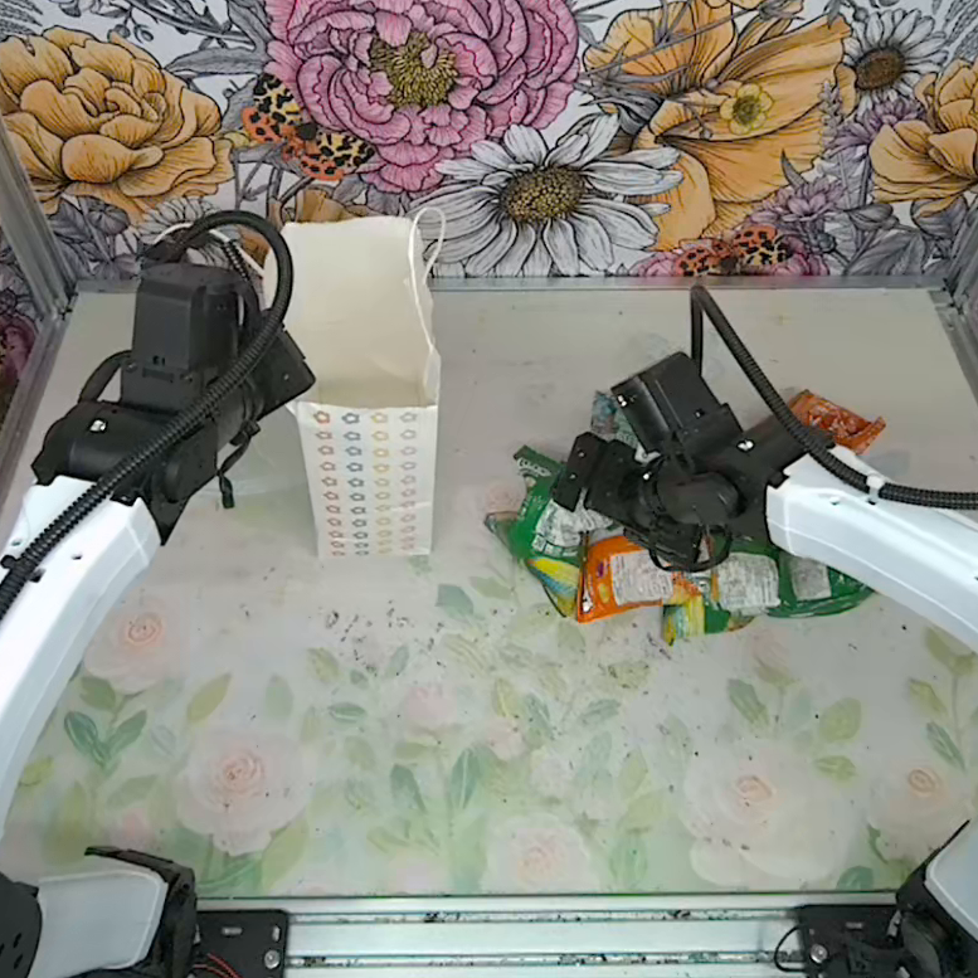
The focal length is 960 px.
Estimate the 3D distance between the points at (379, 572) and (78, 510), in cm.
51.4
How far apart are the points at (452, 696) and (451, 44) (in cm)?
66.4
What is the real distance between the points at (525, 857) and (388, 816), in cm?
12.3
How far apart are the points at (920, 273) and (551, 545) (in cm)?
70.5
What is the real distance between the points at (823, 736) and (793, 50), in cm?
69.1
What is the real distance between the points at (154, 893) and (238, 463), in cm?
29.0
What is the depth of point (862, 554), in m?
0.565
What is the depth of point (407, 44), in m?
1.017
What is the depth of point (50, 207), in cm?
118.7
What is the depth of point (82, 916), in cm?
55.9
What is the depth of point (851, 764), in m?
0.854
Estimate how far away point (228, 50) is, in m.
1.020
